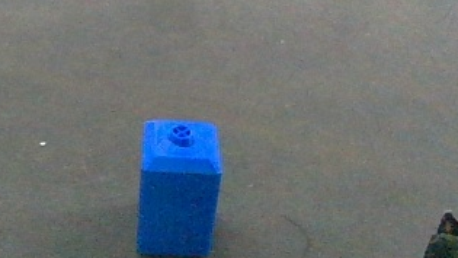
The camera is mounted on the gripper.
The estimated depth of the blue block located at <182, 163> from the camera is 32.2 centimetres.
From one end to the other, the blue block located at <182, 163> is roughly 8.1 centimetres.
In reality, the blue block located at <182, 163> is 4.4 centimetres wide.
